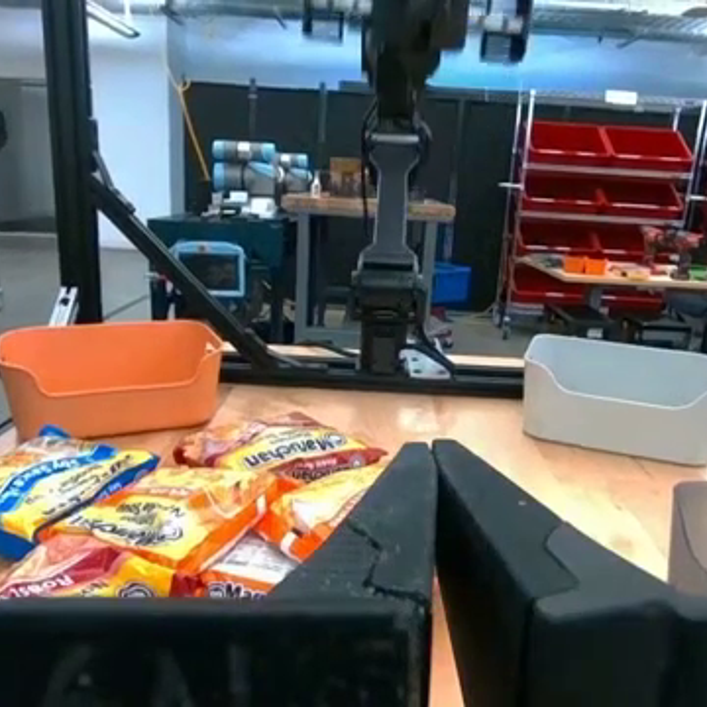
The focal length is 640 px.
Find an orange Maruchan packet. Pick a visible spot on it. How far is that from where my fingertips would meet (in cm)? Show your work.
Where the fingertips would meet: pixel (424, 467), depth ≈ 10.9 cm
Orange Maruchan packet: pixel (289, 444), depth ≈ 51.3 cm
Ahead = object depth − fingertip depth = 51.3 − 10.9 = 40.4 cm
Right of the fingertips ≈ -6.9 cm
Down from the fingertips ≈ 5.1 cm
Straight-line distance = √(ahead² + right² + down²) = √(40.4² + (-6.9)² + 5.1²) = 41.3 cm
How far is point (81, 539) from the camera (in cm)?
36.6
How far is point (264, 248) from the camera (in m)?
2.744
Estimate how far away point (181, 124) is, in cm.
531.9
